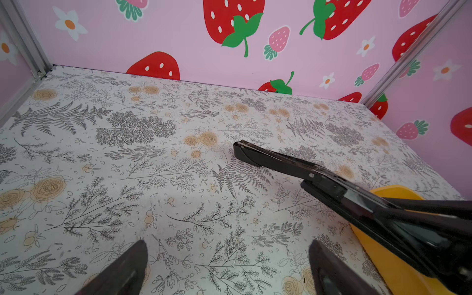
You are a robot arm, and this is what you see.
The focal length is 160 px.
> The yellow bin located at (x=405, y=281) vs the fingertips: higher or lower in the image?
lower
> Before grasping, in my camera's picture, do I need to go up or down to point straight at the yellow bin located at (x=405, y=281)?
down
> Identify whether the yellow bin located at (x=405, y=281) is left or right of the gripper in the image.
right
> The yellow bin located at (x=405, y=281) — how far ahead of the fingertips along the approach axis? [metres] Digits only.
0.075
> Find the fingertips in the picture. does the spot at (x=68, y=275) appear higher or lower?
lower
